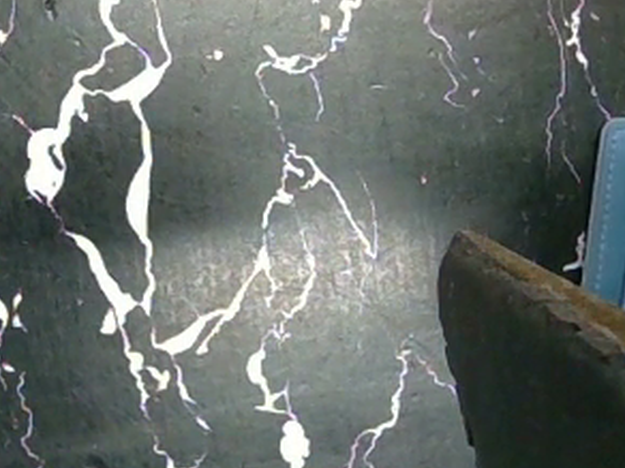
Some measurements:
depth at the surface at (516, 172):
282 mm
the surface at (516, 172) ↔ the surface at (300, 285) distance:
72 mm
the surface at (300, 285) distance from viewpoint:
276 mm
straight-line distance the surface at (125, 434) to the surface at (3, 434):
36 mm
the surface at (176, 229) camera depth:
265 mm
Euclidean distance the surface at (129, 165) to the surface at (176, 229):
23 mm
